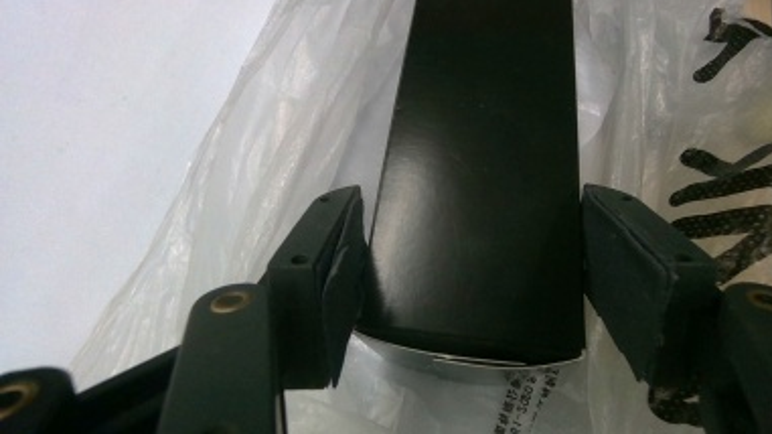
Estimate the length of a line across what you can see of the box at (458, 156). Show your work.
Physical size ≈ 4.2 cm
Opposite edges: (386, 156), (576, 156)
Size in the image = 576 - 386 = 190 px
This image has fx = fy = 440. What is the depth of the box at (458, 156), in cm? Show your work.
Depth = focal length × physical size / size in the image = 440 × 4.2 / 190 = 9.7 cm
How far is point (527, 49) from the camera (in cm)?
11.4
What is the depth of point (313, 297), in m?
0.07
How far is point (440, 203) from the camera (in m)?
0.09
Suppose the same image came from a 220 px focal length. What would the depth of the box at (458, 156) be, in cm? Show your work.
Depth = focal length × physical size / size in the image = 220 × 4.2 / 190 = 4.9 cm
